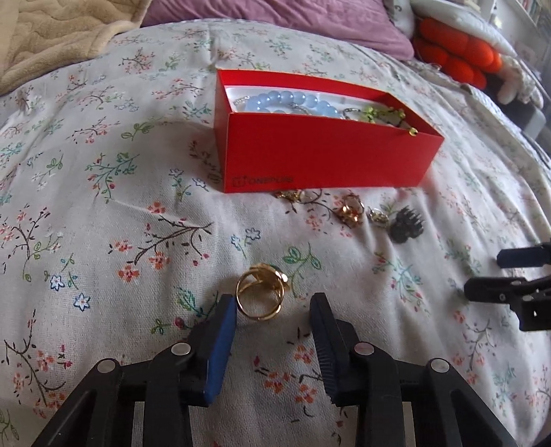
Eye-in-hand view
The point at x=108, y=194 lies at roughly 13.7 cm from the camera.
The point at x=160, y=318 lies at roughly 10.3 cm from the camera.
The z-distance from the camera to the point at x=287, y=35 is 36.9 cm.
